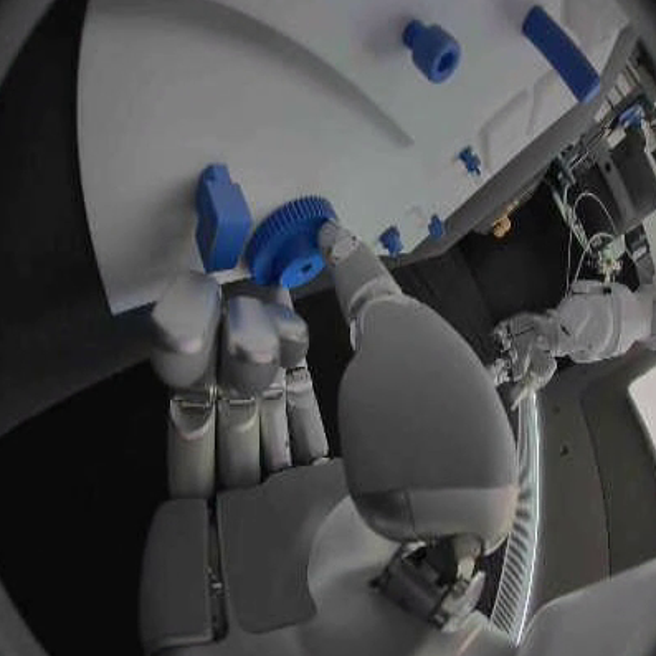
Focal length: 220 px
is the small blue block at pixel 222,212 further away than 3.8cm from cam
(yes/no)

yes

Identify the one closer to the camera: the gear at pixel 288,238 or the spot at pixel 514,242.

the gear at pixel 288,238

What's the distance to the spot at pixel 314,161 from the camera position? Use centimeters.

9.4cm

